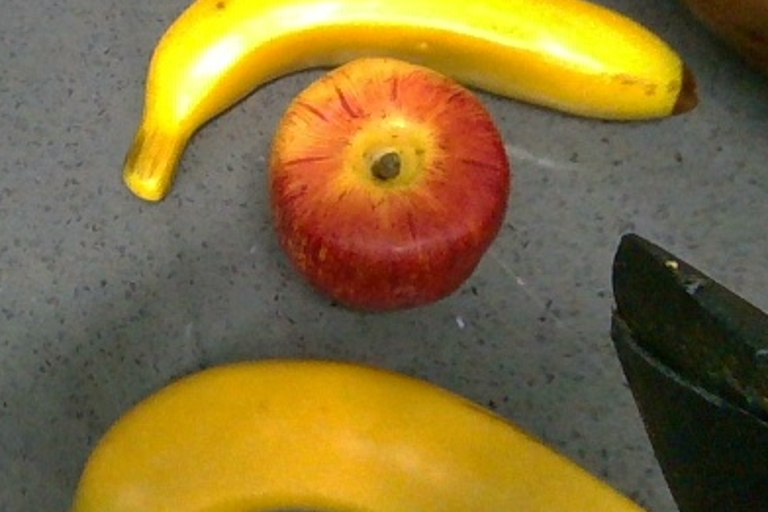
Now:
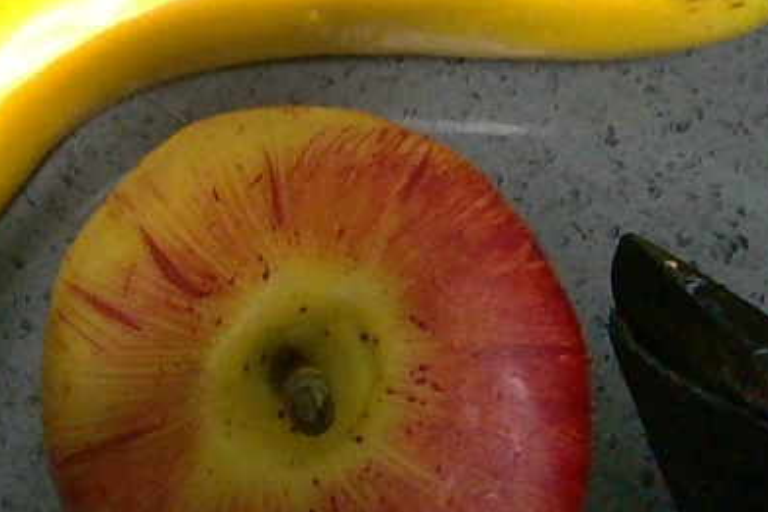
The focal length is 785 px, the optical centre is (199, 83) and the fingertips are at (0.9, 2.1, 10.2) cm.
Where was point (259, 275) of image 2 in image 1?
[380, 115]
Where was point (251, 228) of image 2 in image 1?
[382, 96]
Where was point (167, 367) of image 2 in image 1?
[335, 138]
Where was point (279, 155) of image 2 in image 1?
[400, 73]
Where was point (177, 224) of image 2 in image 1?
[352, 88]
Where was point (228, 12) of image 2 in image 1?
[380, 31]
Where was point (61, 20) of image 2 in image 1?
[296, 12]
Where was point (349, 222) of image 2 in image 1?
[422, 104]
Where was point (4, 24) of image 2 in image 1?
[267, 7]
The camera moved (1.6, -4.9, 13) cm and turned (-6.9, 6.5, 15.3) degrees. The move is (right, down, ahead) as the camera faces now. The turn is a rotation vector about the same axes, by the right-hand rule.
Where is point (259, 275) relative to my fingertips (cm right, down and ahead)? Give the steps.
Match in image 1: (380, 115)
Lens distortion: small
Without the rotation = (380, 115) rotated by (6.9, -6.5, -15.3) degrees = (279, -15)
Shift in y = -15 − 275 = -290 px
Pixels from centre = -15 − 83 = -98 px
Depth = (focal length × move down − pixels from centre × move ahead) ÷ shift = (785 × (-4.9) − (-98) × 13) ÷ (-290) = (-3846.5 − (-1274)) ÷ (-290) = -2572.5 ÷ (-290) = 8.9 cm
Right of the camera = (x − centre x) × depth ÷ focal length = (259 − 199) × 8.9 ÷ 785 = 0.7 cm
Down from the camera = (y − centre y) × depth ÷ focal length = (275 − 83) × 8.9 ÷ 785 = 2.2 cm
From the fingertips = (right, down, depth) − fingertips = (0.7, 2.2, 8.9) − (0.9, 2.1, 10.2) = (-0.2, 0.1, -1.3) cm
Between the fingers? yes
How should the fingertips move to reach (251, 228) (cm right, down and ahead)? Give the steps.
Match in image 1: (382, 96)
Lens distortion: small
Without the rotation = (382, 96) rotated by (6.9, -6.5, -15.3) degrees = (277, -34)
Shift in y = -34 − 228 = -262 px
Pixels from centre = -34 − 83 = -117 px
Depth = (focal length × move down − pixels from centre × move ahead) ÷ shift = (785 × (-4.9) − (-117) × 13) ÷ (-262) = (-3846.5 − (-1521)) ÷ (-262) = -2325.5 ÷ (-262) = 8.9 cm
Right of the camera = (x − centre x) × depth ÷ focal length = (251 − 199) × 8.9 ÷ 785 = 0.6 cm
Down from the camera = (y − centre y) × depth ÷ focal length = (228 − 83) × 8.9 ÷ 785 = 1.6 cm
From the fingertips = (right, down, depth) − fingertips = (0.6, 1.6, 8.9) − (0.9, 2.1, 10.2) = (-0.3, -0.5, -1.3) cm
Between the fingers? maybe
